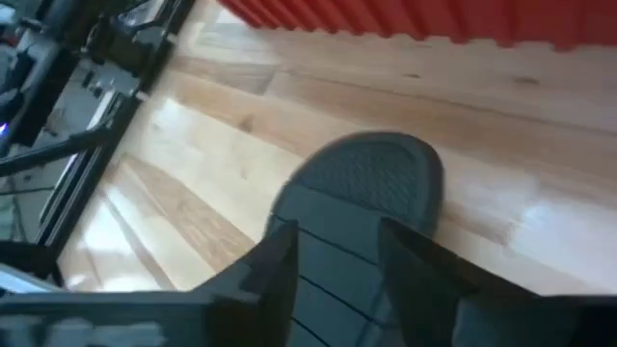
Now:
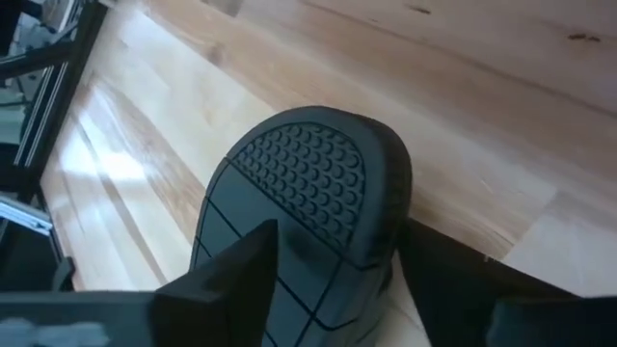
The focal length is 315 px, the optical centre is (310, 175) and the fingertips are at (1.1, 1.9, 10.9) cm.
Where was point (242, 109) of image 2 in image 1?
[275, 162]
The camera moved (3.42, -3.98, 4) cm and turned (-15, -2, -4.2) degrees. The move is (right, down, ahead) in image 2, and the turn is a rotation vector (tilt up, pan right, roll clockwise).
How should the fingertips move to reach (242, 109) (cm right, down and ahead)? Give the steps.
Match in image 1: (275, 162)
Lens distortion: small
With the camera's turn undone = (275, 162) rotated by (15, 2, 4.2) degrees = (289, 74)
Parallax in x = 289 - 242 = 47 px
Pixels from centre = 289 - 310 = -21 px
Depth = (focal length × move right - pixels from centre × move ahead) / parallax = (315 × 3.42 - (-21) × 4) / 47 = (1077.3 - (-84)) / 47 = 1161.3 / 47 = 24.7 cm
Right of the camera = (x - centre x) × depth / focal length = (242 - 310) × 24.7 / 315 = -5.3 cm
Down from the camera = (y - centre y) × depth / focal length = (109 - 175) × 24.7 / 315 = -5.2 cm
Offset = (right, down, depth) - fingertips = (-5.3, -5.2, 24.7) - (1.1, 1.9, 10.9) = (-6.4, -7.1, 13.8) cm
Would the fingertips close on that exact spot? no
